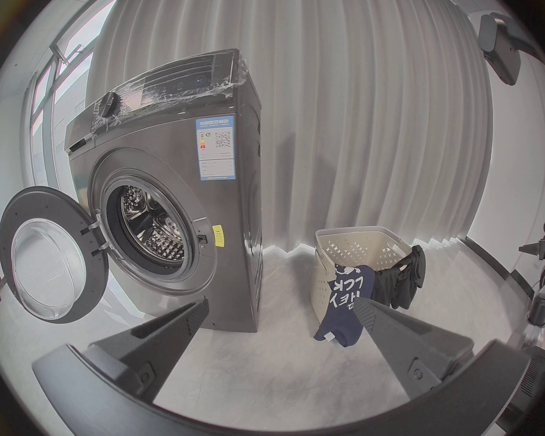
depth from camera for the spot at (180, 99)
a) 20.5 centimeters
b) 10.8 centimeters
a)
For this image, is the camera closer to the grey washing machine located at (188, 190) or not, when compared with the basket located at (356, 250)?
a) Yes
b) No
a)
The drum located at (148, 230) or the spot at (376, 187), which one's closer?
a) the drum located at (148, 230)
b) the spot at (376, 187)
a)
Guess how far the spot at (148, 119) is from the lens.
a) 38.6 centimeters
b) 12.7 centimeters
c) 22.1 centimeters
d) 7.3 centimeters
c)
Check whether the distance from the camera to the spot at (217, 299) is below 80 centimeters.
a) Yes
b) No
a)
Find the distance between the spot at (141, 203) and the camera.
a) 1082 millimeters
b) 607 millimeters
b)
